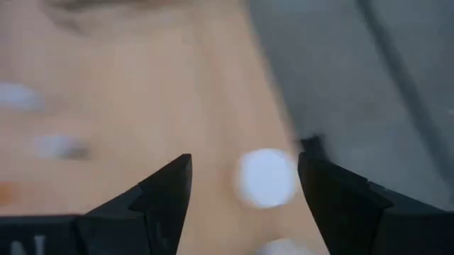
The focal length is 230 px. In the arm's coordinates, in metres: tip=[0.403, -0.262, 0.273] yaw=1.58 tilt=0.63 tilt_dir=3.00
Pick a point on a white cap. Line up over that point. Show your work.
White cap: at (266, 176)
Going straight down, the gripper lands at: (222, 180)
Offset right in the picture ≈ 0.027 m
Offset up in the picture ≈ 0.000 m
Picture right, in the arm's axes = (cos(yaw), sin(yaw)) = (cos(1.58), sin(1.58)) = (-0.009, 1.000)
Picture up, in the arm's axes = (-sin(yaw), cos(yaw)) = (-1.000, -0.009)
Move = offset right × picture right + offset up × picture up = 0.027 × (-0.009, 1.000) + 0.000 × (-1.000, -0.009) = (0.000, 0.027) m
Target = tip + move = (0.403, -0.262) + (0.000, 0.027) = (0.403, -0.235) m
Length of the move = √(0.000² + 0.027²) = 0.027 m
Lined up to begin with (within 0.02 m)? 0.027 ≥ 0.02, so no
